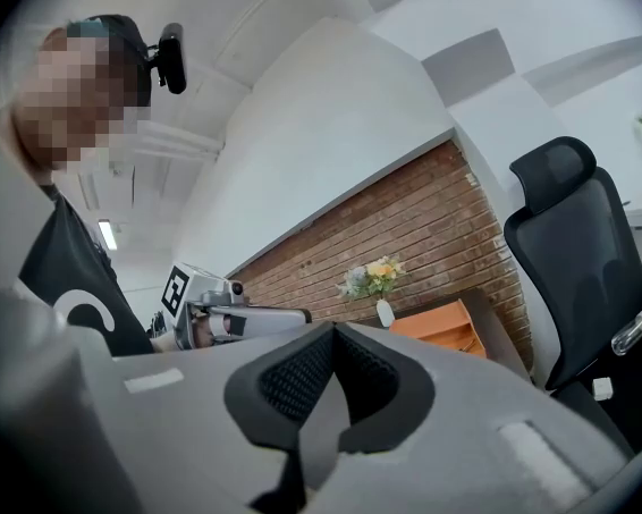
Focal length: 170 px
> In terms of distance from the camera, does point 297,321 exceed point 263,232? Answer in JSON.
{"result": false}
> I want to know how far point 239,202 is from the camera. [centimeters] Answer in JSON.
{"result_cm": 136.8}
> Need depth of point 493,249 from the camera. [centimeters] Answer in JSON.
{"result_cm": 52.6}
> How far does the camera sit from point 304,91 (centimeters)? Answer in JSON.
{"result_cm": 85.4}
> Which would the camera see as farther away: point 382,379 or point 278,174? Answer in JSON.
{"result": "point 278,174"}
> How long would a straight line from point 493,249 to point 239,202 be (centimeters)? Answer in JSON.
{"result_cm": 172.1}
